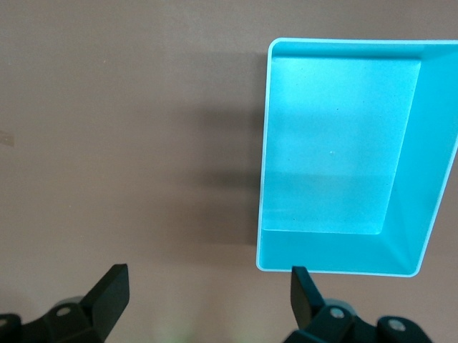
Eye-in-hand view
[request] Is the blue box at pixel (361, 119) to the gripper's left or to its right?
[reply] My answer: right.
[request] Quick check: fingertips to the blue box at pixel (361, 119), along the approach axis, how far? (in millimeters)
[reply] It's 282 millimeters.
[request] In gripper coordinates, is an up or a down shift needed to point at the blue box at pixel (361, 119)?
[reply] The gripper should go up.
